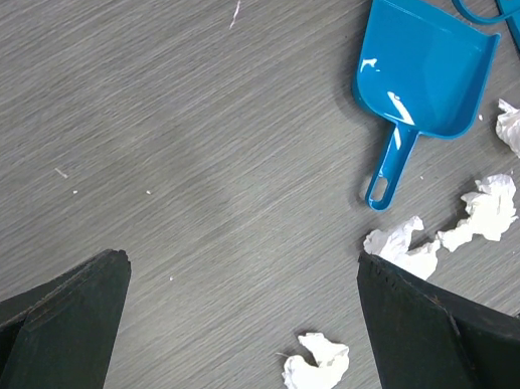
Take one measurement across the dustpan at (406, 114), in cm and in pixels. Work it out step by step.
Physical size ~ 18.3 cm
Edge pixels: (378, 209), (438, 9)
Size in the image = sqrt((438 - 378)**2 + (209 - 9)**2) = 209 px
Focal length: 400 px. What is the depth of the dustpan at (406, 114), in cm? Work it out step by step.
Depth = focal length * physical size / size in the image = 400 * 18.3 / 209 = 35.0 cm
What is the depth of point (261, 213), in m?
0.33
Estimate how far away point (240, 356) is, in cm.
34.1
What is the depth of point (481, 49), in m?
0.35
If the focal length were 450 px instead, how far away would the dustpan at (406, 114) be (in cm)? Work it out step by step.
Depth = focal length * physical size / size in the image = 450 * 18.3 / 209 = 39.4 cm
